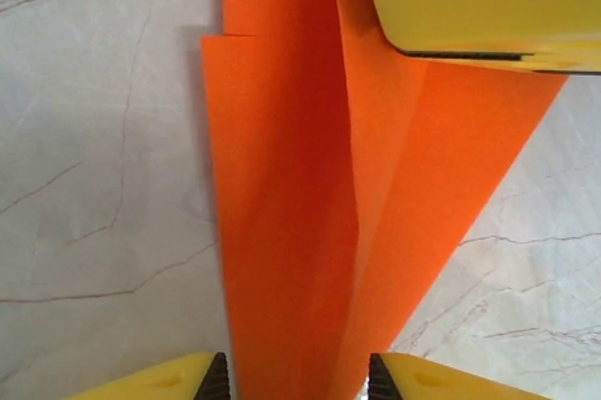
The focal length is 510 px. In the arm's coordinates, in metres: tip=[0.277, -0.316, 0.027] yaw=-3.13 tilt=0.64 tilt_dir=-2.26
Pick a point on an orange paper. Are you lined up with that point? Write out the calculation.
Orange paper: at (360, 157)
Spot straight below the gripper: (280, 366)
Offset right in the picture ≈ 0.015 m
Offset up in the picture ≈ 0.041 m
Picture right, in the arm's axes = (cos(yaw), sin(yaw)) = (cos(-3.13), sin(-3.13)) = (-1.000, -0.012)
Picture up, in the arm's axes = (-sin(yaw), cos(yaw)) = (0.012, -1.000)
Move = offset right * picture right + offset up * picture up = 0.015 * (-1.000, -0.012) + 0.041 * (0.012, -1.000) = (-0.015, -0.041) m
Goal = tip + move = (0.277, -0.316) + (-0.015, -0.041) = (0.262, -0.357) m
Distance to move = sqrt((-0.015)^2 + (-0.041)^2) = 0.044 m
Lined up (within 0.02 m)? 0.044 >= 0.02, so no
